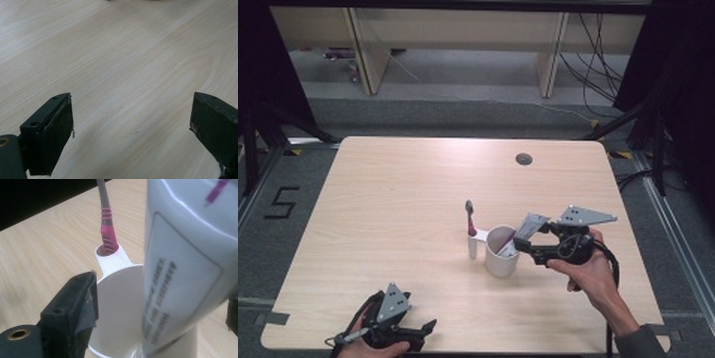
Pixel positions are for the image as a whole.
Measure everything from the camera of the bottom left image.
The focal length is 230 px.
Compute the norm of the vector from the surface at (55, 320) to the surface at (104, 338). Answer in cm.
11.6
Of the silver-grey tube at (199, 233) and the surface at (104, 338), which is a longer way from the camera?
surface at (104, 338)
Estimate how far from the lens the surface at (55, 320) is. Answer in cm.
6.9
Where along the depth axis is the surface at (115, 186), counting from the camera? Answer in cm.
56.3
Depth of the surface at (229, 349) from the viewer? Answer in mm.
202
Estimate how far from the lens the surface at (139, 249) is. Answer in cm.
35.0
